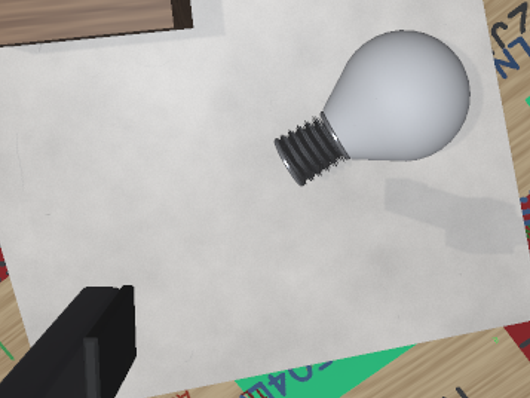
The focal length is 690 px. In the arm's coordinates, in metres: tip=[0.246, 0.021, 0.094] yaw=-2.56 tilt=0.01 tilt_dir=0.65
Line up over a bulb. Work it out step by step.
Bulb: at (383, 107)
Spot straight below the gripper: (332, 157)
Gap right in the image: about 0.020 m
Gap up in the image: about 0.024 m
Image right, in the arm's axes = (cos(yaw), sin(yaw)) = (cos(-2.56), sin(-2.56)) = (-0.836, -0.549)
Image up, in the arm's axes = (-sin(yaw), cos(yaw)) = (0.549, -0.836)
Move = gap right * image right + gap up * image up = 0.020 * (-0.836, -0.549) + 0.024 * (0.549, -0.836) = (-0.004, -0.031) m
New position = tip + move = (0.246, 0.021) + (-0.004, -0.031) = (0.242, -0.010) m
Distance to move = sqrt((-0.004)^2 + (-0.031)^2) = 0.031 m
Lined up before the move (within 0.02 m)? 0.031 >= 0.02, so no
